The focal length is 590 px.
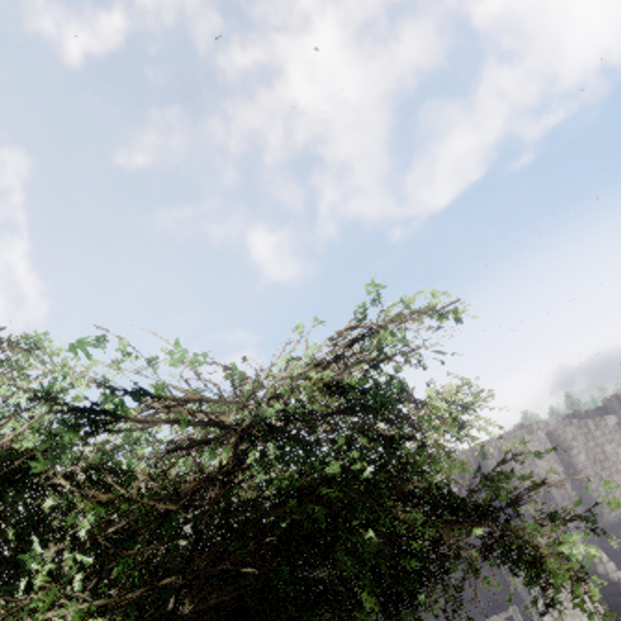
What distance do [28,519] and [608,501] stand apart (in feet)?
19.9

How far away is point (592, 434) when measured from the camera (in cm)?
3899

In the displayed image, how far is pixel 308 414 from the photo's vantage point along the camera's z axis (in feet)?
13.8

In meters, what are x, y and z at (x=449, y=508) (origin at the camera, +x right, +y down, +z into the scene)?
(1.41, 2.04, 6.03)

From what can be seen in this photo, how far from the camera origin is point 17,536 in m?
6.93

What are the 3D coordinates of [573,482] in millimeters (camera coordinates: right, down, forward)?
(16995, 11256, 38188)

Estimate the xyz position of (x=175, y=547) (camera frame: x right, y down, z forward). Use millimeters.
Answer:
(-1435, 2529, 6264)

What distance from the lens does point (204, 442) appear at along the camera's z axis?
12.0 ft

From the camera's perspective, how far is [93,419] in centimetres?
358

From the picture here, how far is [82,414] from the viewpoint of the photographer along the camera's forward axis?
10.7 ft

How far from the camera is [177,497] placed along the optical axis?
383cm

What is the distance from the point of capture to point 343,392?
446 centimetres

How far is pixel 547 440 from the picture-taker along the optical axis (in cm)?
3890
